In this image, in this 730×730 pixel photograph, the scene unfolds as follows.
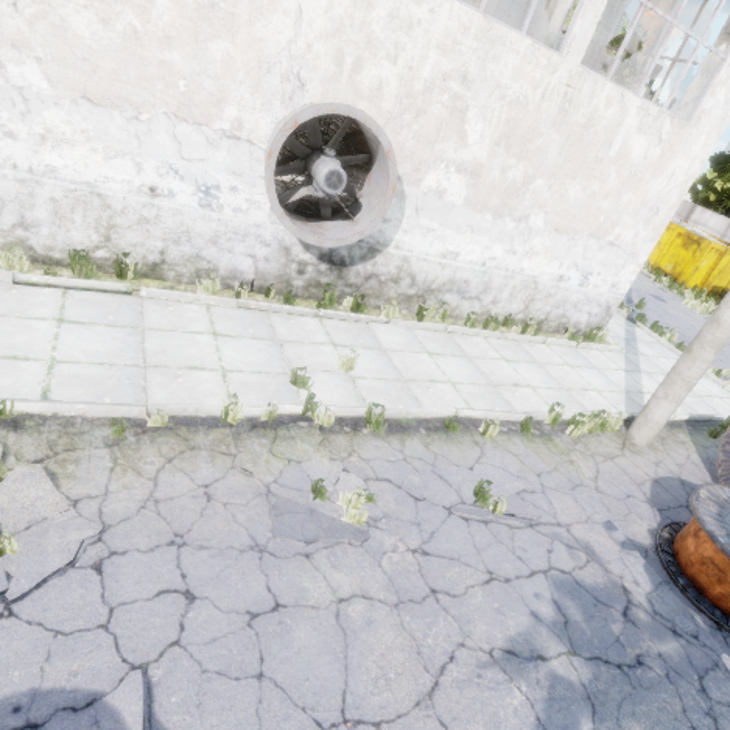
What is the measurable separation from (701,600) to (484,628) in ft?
11.1

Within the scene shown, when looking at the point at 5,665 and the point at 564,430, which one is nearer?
the point at 5,665

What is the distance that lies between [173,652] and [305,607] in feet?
3.72

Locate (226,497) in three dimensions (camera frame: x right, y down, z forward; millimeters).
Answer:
(-1466, 1443, 5405)

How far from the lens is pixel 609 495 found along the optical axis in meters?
7.39

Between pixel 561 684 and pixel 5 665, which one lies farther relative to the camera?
pixel 561 684

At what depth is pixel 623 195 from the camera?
11.4m

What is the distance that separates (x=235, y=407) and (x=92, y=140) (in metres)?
4.52

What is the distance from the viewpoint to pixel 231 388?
7.10m

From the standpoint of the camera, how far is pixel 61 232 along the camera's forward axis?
27.4ft

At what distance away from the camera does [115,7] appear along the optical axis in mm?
7152

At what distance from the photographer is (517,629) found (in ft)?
15.9

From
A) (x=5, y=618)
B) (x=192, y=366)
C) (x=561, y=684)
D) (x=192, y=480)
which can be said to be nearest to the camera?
(x=5, y=618)

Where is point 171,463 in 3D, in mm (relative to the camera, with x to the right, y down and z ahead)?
(-2098, 1107, 5630)

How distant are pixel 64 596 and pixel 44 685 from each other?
0.70 m

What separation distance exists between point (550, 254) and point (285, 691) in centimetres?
1067

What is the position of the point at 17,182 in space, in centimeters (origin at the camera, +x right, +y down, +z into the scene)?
(-488, -253, 784)

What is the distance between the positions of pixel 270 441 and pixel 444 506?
2363mm

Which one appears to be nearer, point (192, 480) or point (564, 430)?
point (192, 480)

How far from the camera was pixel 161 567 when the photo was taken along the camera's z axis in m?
4.52

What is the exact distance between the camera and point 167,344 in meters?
7.57

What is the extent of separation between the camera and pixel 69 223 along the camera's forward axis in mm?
8314

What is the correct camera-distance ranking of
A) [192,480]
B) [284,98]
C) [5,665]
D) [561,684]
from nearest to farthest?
[5,665], [561,684], [192,480], [284,98]
